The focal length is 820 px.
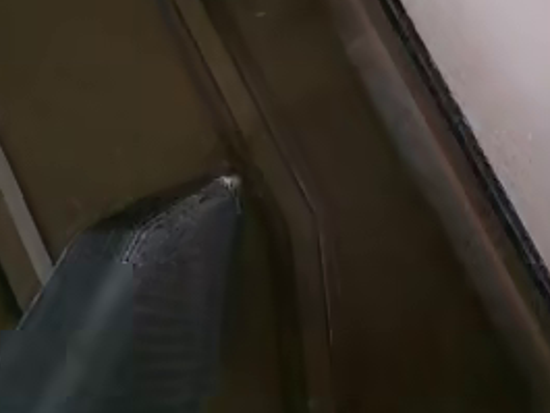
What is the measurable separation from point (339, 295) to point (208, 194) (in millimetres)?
20

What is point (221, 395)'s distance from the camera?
0.322 feet

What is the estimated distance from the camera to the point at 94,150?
0.106 m

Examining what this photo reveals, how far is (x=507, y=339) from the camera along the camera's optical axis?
96 millimetres

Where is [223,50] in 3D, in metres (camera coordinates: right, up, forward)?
(-0.007, 0.020, 0.109)

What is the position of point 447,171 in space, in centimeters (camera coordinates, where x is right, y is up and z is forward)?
(2.2, 0.4, 10.2)

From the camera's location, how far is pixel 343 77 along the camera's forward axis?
4.21 inches

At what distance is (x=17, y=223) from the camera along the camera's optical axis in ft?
0.341

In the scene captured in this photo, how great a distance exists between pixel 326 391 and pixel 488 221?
0.093ft

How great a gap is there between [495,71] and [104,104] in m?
0.052

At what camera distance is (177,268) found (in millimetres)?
82

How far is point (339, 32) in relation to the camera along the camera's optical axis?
10.8 centimetres

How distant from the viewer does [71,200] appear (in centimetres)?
10.5

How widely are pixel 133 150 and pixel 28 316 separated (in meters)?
0.037

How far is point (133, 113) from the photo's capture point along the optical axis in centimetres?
10.7

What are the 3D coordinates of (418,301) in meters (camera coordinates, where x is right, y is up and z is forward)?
(0.017, -0.012, 0.099)
